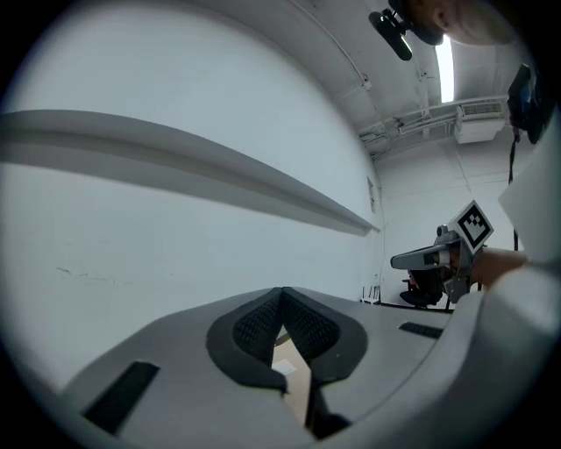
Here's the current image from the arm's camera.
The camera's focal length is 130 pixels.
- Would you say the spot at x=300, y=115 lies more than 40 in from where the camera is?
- No
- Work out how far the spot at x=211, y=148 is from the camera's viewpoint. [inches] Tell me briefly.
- From the viewpoint of this photo, the spot at x=211, y=148 is 15.5 in away.
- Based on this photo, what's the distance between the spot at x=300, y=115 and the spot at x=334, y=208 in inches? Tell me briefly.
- The estimated distance from the spot at x=334, y=208 to the spot at x=300, y=115 is 28.5 in.
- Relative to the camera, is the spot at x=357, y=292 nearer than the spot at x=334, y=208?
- No
